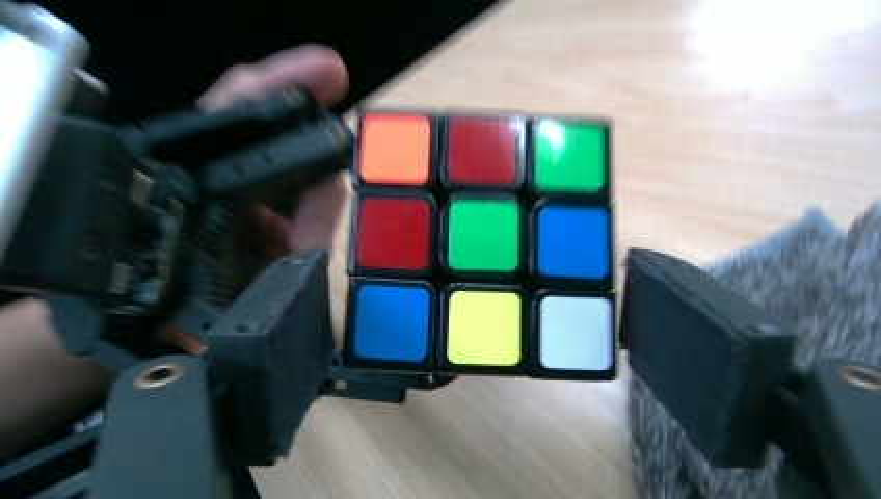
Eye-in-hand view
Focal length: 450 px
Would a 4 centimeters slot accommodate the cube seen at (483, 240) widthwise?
No
